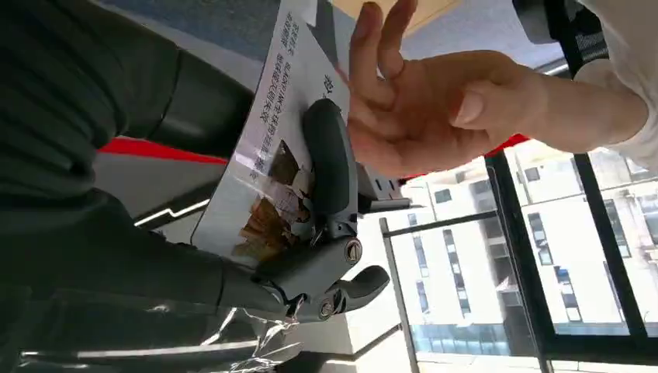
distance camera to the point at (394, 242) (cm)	371.2
